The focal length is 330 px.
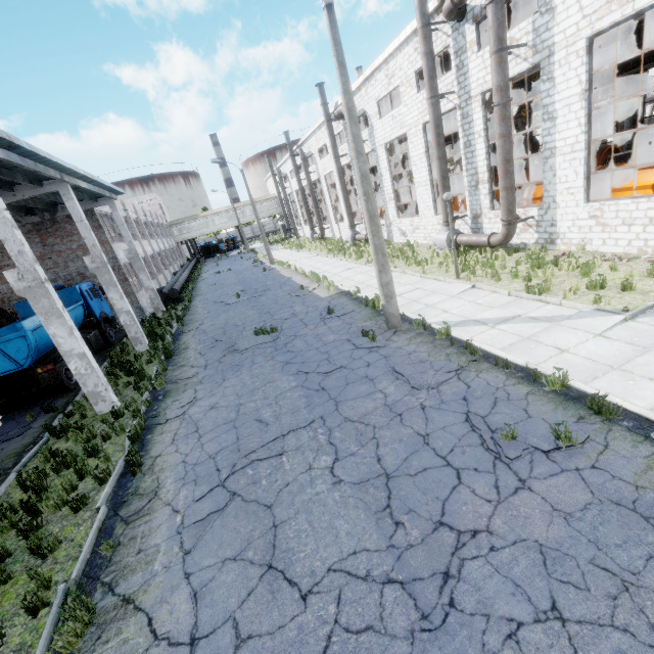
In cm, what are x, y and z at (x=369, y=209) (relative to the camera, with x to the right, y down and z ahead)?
(122, -336, 938)

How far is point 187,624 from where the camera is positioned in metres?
4.11

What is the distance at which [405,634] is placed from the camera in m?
3.47

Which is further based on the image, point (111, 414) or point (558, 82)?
point (558, 82)

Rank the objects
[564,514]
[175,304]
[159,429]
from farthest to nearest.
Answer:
[175,304] → [159,429] → [564,514]

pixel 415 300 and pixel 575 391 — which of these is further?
pixel 415 300

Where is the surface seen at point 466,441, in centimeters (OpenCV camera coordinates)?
(240, 198, 562)

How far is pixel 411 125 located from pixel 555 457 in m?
20.3

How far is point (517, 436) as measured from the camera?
5.34 m

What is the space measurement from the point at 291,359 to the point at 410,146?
16786mm

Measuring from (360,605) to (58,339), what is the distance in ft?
34.6

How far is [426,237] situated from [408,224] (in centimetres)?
219

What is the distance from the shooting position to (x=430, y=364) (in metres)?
8.18

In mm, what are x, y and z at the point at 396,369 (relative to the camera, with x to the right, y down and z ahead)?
(1712, 1038, 8000)

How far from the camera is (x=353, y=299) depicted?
14.8 metres

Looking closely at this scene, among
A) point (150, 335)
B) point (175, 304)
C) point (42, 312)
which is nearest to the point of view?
point (42, 312)

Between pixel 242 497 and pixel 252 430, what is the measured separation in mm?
1883

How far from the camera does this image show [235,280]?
29469 mm

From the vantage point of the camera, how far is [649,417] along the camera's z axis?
504 centimetres

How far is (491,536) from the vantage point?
412 cm

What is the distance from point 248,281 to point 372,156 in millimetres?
44360

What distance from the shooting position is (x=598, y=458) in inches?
186

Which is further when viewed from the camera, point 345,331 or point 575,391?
point 345,331
